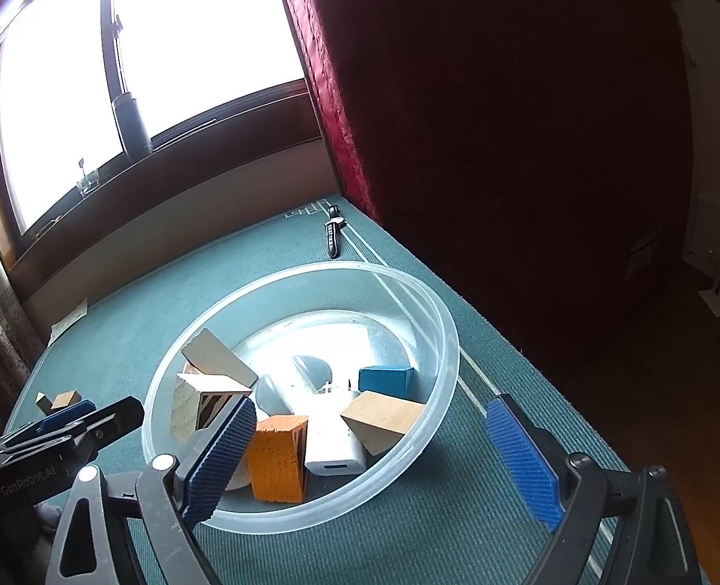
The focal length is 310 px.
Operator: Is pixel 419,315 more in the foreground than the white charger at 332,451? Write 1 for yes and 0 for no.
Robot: 0
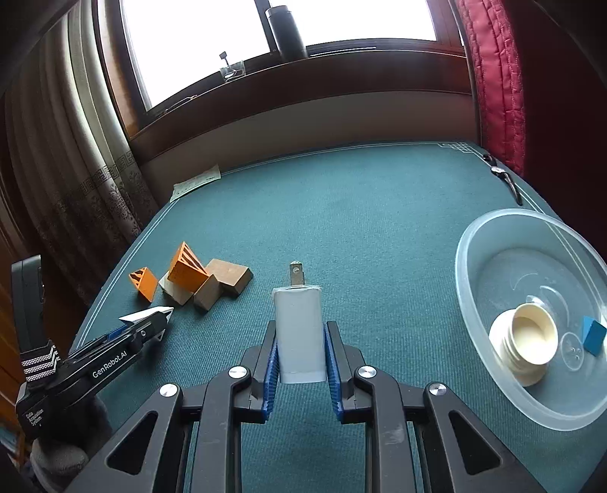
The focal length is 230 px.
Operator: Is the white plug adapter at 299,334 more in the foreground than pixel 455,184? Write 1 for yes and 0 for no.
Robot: 1
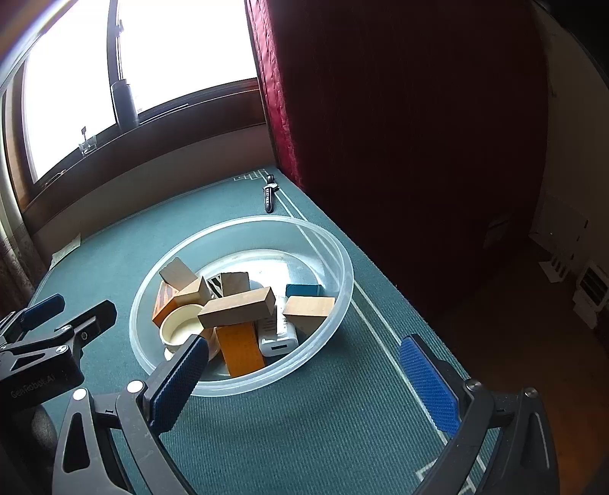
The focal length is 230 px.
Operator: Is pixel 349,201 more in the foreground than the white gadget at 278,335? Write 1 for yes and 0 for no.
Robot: 0
